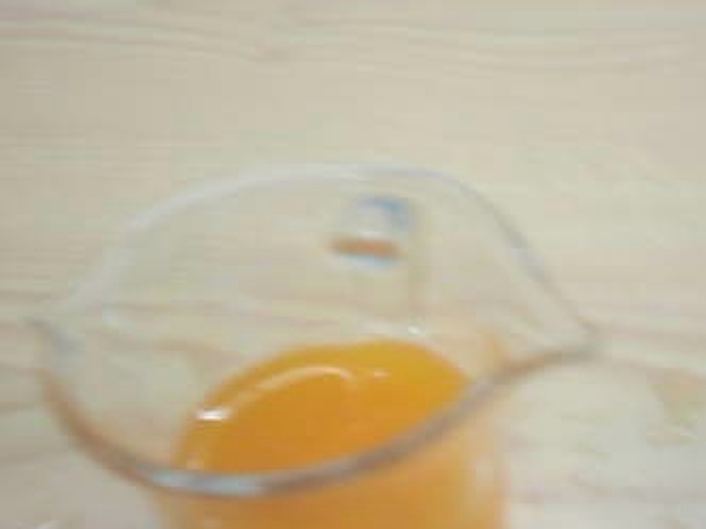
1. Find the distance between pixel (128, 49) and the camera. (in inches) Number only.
12.5
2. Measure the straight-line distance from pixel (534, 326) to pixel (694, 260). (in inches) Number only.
1.6
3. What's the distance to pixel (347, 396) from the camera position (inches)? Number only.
5.7
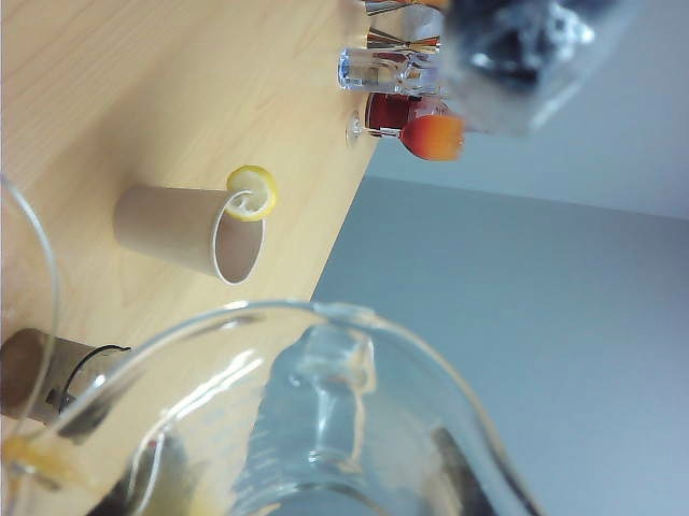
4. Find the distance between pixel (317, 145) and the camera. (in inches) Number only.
29.2
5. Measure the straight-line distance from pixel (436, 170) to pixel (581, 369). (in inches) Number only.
46.7
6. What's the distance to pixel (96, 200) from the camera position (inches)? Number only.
13.9
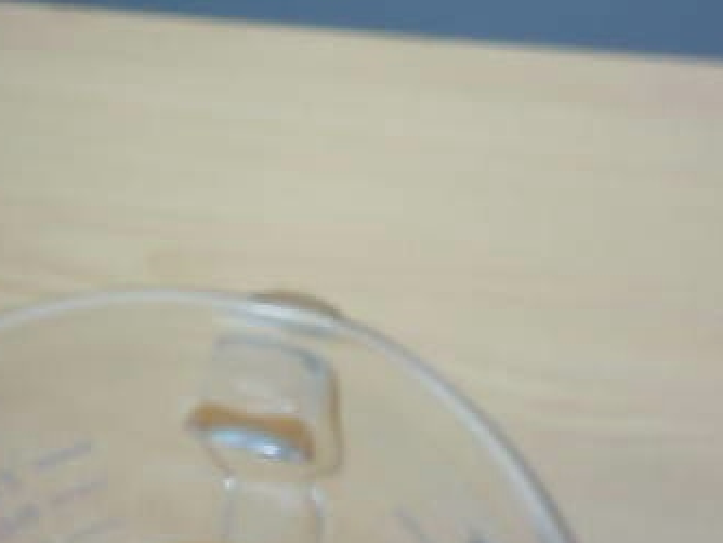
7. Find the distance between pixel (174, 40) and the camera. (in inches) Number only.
19.4
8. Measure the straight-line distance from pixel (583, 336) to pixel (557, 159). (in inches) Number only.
4.1
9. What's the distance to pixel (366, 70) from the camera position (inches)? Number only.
18.4
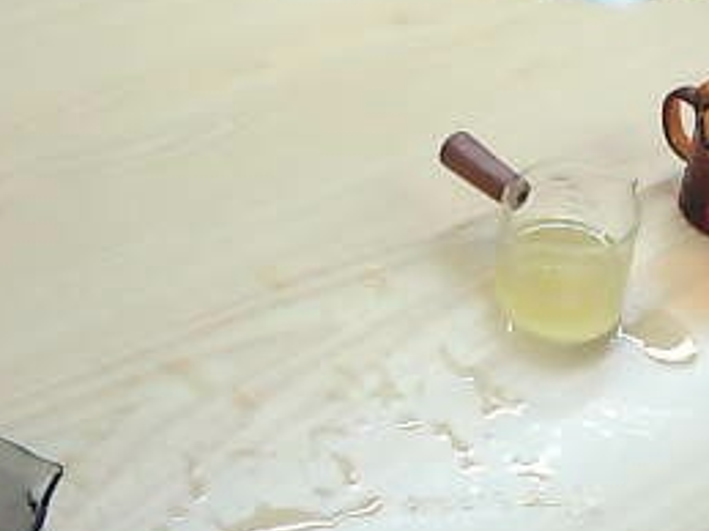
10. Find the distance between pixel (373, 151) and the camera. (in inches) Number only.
24.8
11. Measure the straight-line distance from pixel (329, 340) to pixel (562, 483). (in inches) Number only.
4.6
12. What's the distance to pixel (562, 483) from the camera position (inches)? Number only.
19.1
